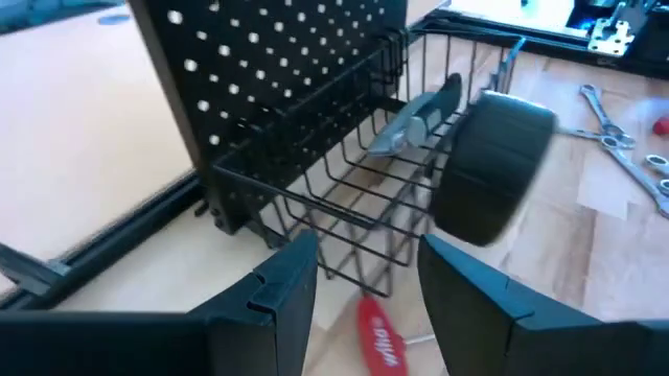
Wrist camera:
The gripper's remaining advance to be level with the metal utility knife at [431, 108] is 27.4 cm.
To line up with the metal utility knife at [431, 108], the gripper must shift right.
